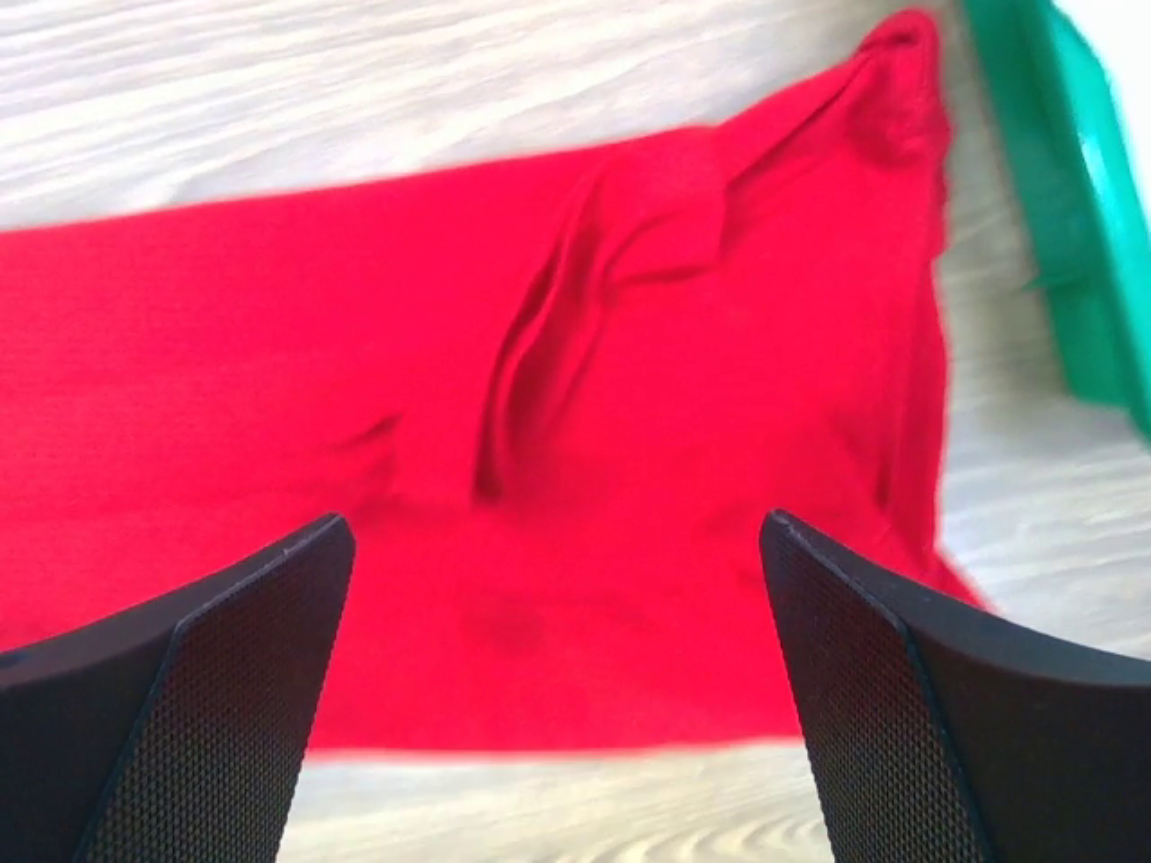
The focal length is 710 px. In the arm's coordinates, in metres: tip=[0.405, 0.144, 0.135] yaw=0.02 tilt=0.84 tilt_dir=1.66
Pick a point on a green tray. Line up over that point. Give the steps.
Green tray: pixel (1061, 216)
Going straight down, the gripper lands at: (588, 475)
Offset right in the image ≈ 0.155 m
Offset up in the image ≈ 0.085 m
Image right, in the arm's axes = (cos(yaw), sin(yaw)) = (cos(0.02), sin(0.02)) = (1.000, 0.020)
Image up, in the arm's axes = (-sin(yaw), cos(yaw)) = (-0.020, 1.000)
Move = offset right × image right + offset up × image up = 0.155 × (1.000, 0.020) + 0.085 × (-0.020, 1.000) = (0.153, 0.088) m
Goal = tip + move = (0.405, 0.144) + (0.153, 0.088) = (0.558, 0.232) m
Distance to move = √(0.153² + 0.088²) = 0.177 m
Lined up already (within 0.02 m)? 0.177 ≥ 0.02, so no
